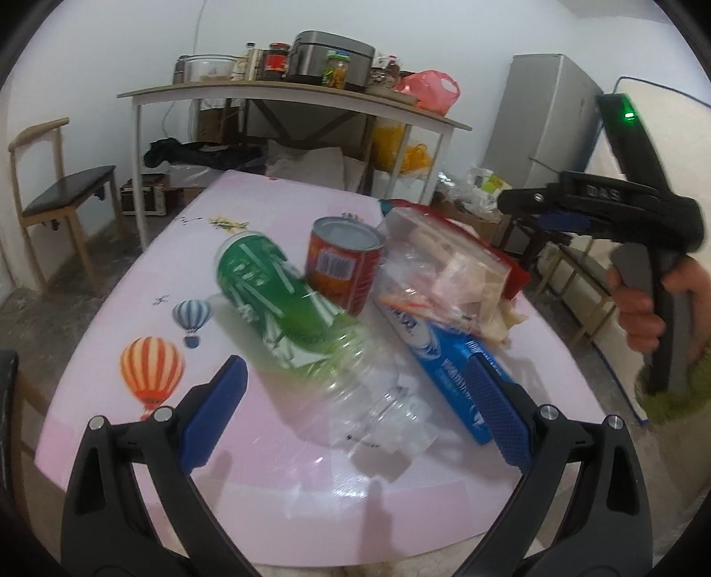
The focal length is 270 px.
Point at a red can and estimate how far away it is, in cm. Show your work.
Location: (345, 264)
Edges: (308, 250), (374, 273)
Size in the image = sqrt((374 - 308)**2 + (273 - 250)**2) = 70 px
Actual size ~ 5.9 cm
Distance = focal length * actual size / size in the image = 270 * 5.9 / 70 = 22.8 cm
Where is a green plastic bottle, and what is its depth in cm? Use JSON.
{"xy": [285, 306], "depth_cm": 18.9}
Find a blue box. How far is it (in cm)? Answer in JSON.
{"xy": [449, 369], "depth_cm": 21.3}
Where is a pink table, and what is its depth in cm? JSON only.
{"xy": [276, 222], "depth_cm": 42.7}
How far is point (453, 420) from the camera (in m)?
0.203
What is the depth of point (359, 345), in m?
0.183
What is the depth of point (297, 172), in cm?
118.6
